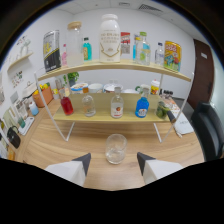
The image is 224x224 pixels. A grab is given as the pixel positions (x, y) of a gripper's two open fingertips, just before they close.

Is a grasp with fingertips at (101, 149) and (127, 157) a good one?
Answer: Yes

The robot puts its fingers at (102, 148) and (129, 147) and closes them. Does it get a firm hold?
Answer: Yes

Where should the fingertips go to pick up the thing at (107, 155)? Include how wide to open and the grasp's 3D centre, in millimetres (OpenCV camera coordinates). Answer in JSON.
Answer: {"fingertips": [[103, 145], [129, 146]], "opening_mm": 83, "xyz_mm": [13, 106, 258]}

